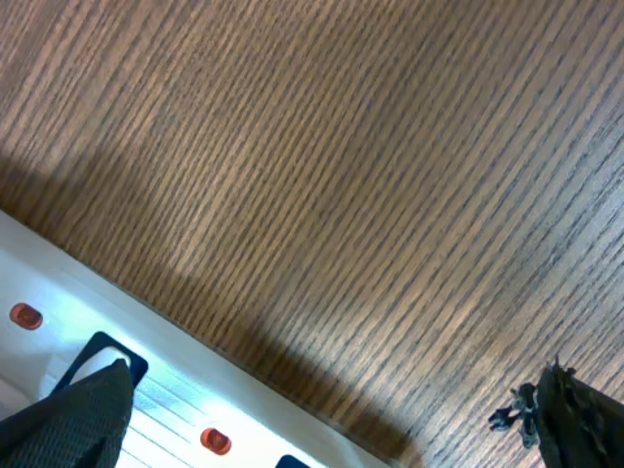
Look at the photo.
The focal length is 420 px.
<question>Depth of pixel column 586, row 440 from the viewer?
(a) 0.074 m (b) 0.037 m (c) 0.019 m</question>
<answer>(a)</answer>
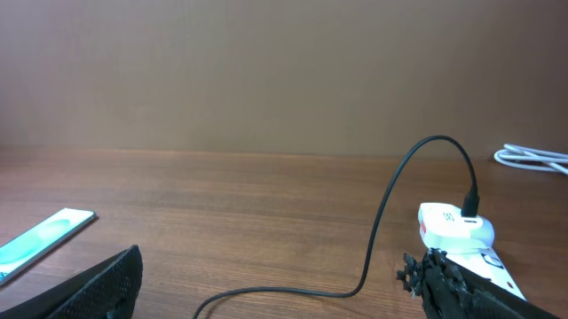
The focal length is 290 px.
<question>Depth of pixel column 322, row 152 from the viewer?
(a) 0.623 m (b) 0.367 m</question>
<answer>(a)</answer>
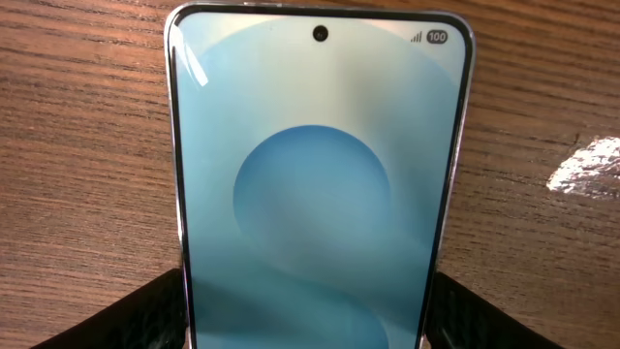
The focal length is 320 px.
<question>Depth of pixel column 368, row 78 from the viewer?
(a) 0.073 m (b) 0.042 m</question>
<answer>(a)</answer>
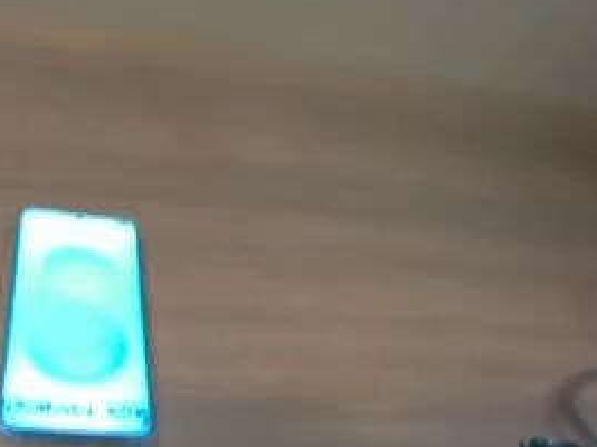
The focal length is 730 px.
<question>Depth of pixel column 173, row 18 from the viewer?
(a) 0.622 m (b) 0.443 m</question>
<answer>(a)</answer>
